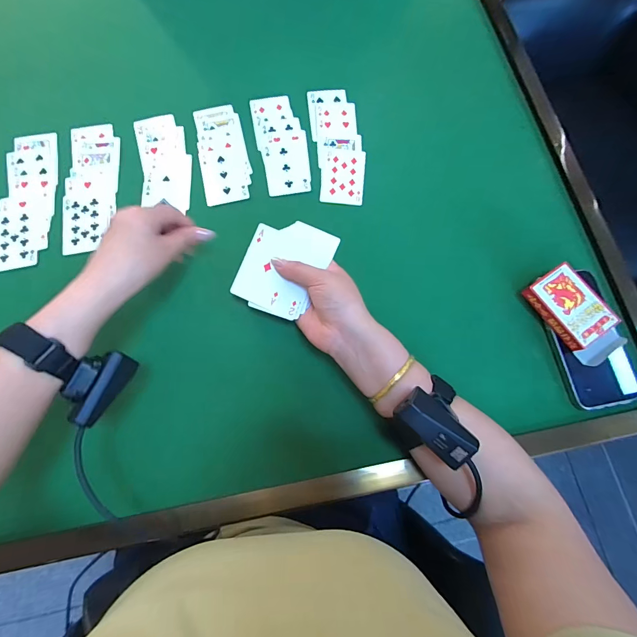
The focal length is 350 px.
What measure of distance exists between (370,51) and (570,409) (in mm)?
571

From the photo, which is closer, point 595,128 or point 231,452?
point 231,452

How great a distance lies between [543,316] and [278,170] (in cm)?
38.6

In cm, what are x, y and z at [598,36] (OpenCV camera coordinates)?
(60.9, -61.5, 77.0)

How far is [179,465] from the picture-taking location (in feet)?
1.29

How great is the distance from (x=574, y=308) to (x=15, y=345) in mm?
555

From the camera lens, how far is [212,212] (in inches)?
18.45

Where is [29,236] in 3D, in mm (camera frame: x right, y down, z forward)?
(-376, -107, 458)

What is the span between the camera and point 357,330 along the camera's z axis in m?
0.35

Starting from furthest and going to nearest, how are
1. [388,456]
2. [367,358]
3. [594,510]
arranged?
[594,510], [388,456], [367,358]

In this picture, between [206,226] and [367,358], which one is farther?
[206,226]

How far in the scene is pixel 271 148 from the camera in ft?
1.63

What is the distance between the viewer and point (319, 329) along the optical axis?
37.0 centimetres

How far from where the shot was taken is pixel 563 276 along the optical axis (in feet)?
1.36

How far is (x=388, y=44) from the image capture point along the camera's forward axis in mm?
538

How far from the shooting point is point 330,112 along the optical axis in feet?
1.68

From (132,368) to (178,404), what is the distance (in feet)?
0.28

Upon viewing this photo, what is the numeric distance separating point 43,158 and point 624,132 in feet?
4.64

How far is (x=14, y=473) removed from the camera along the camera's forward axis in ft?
1.22

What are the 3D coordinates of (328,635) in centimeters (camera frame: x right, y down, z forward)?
(0.5, 17.1, 18.8)

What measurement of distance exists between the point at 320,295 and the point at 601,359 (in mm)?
325

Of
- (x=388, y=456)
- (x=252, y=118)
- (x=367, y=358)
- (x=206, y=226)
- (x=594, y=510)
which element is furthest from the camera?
(x=594, y=510)

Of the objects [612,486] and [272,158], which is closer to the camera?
[272,158]
